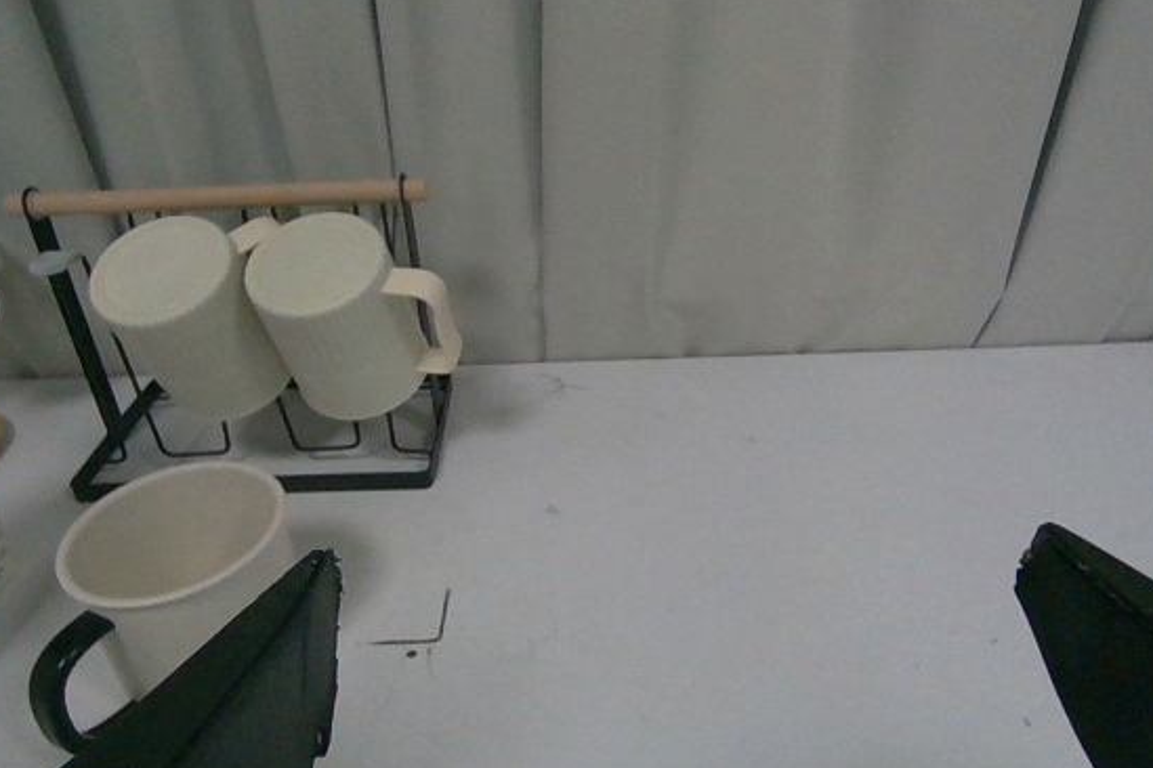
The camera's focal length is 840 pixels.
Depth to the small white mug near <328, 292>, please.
about 16.7 inches
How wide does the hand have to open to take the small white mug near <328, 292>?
about 3.3 inches
